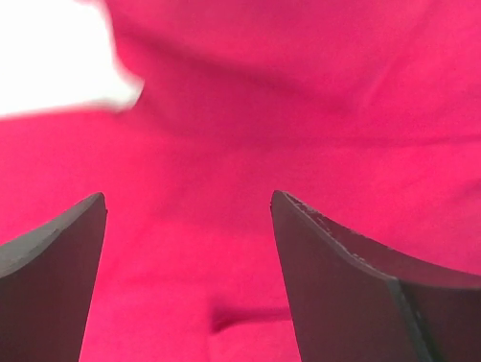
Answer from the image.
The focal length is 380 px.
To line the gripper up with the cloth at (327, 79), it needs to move 7 cm right.
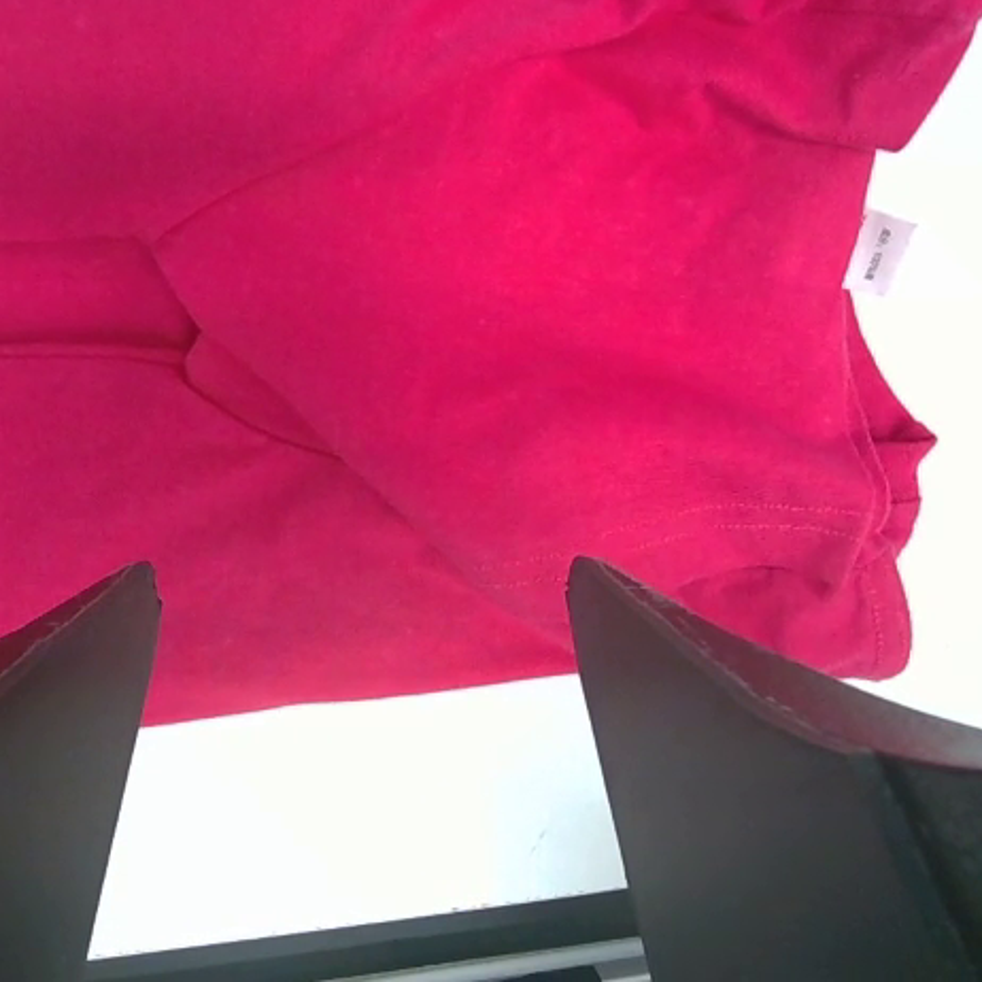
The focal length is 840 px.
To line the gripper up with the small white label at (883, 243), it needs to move 15 cm right.
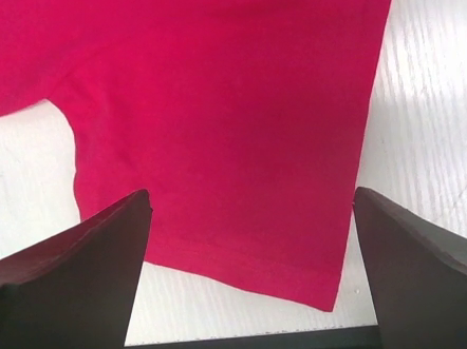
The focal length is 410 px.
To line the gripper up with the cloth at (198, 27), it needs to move 3 cm left.
